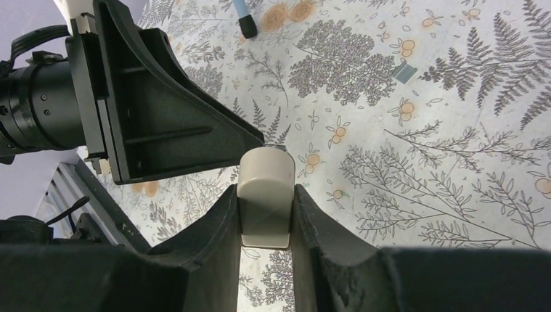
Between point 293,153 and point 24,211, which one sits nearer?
point 293,153

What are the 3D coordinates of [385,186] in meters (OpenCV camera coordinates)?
(0.090, 0.025, 0.259)

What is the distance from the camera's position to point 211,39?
0.456 meters

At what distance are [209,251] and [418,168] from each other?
217 millimetres

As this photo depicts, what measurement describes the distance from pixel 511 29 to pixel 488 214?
0.458ft

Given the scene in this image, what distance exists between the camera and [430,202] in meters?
0.237

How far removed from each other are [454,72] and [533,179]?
0.316 ft

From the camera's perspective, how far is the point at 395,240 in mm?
244

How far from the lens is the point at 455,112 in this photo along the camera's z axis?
24.3cm

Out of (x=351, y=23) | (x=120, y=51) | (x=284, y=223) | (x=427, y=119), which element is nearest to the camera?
(x=284, y=223)

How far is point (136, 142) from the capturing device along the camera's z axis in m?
0.175

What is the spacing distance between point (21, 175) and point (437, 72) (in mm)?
763

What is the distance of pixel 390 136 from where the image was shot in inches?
10.54

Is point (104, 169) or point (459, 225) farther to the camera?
point (459, 225)

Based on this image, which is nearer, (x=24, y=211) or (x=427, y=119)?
(x=427, y=119)

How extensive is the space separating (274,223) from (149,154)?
98 mm

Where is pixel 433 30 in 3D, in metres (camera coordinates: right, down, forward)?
(0.135, -0.108, 0.269)

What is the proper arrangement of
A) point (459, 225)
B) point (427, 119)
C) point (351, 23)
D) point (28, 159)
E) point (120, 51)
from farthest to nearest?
point (28, 159) > point (351, 23) > point (427, 119) > point (459, 225) > point (120, 51)

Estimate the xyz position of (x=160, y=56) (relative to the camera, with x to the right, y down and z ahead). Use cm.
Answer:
(-8.4, -7.2, 22.6)

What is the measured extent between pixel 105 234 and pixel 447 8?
1.728ft

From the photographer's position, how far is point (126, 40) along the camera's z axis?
16.3 cm

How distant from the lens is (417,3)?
284 mm

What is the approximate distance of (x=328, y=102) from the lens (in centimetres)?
31.2
